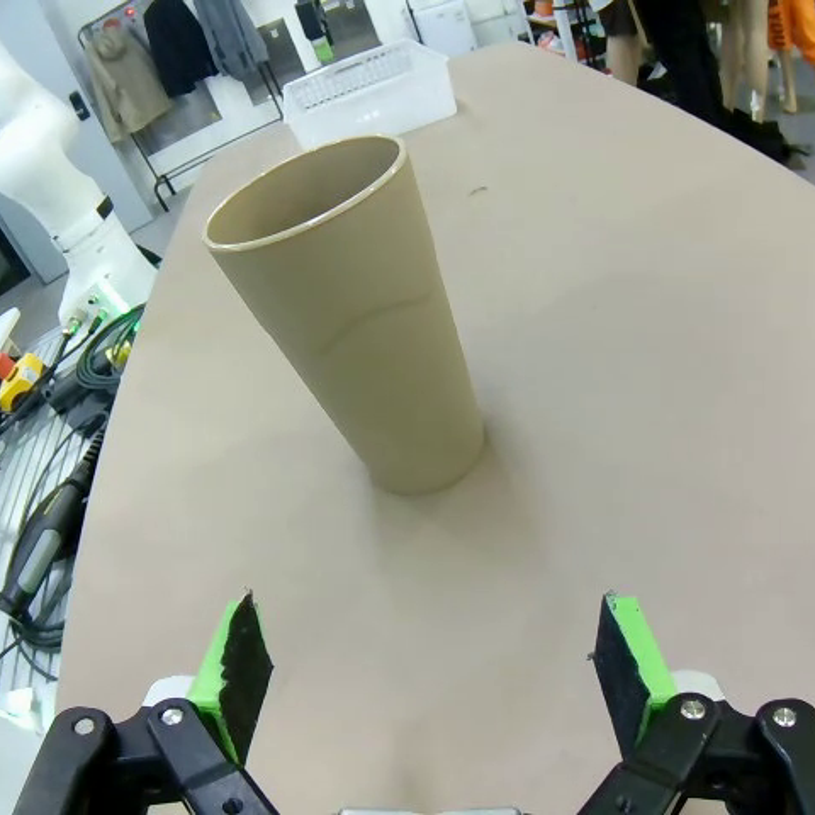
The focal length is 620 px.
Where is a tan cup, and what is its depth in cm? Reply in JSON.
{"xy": [325, 247], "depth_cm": 19.8}
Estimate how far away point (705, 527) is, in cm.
25.1
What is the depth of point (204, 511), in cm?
35.1
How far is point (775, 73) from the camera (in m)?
2.41
